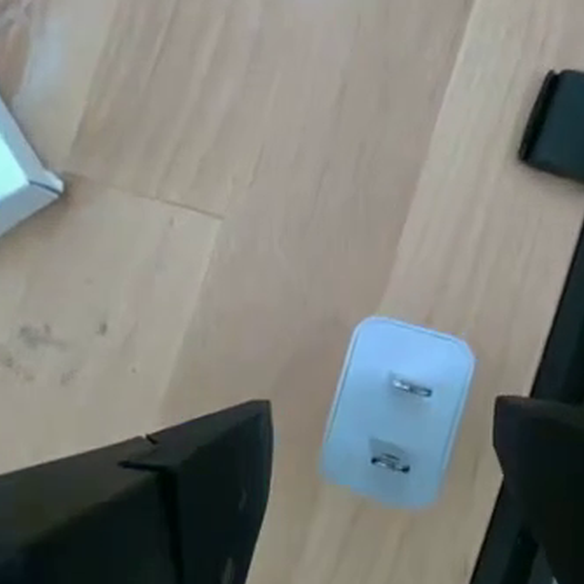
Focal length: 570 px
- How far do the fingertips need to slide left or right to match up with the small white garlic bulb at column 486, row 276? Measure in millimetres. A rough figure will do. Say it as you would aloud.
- not visible
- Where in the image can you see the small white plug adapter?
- column 396, row 414
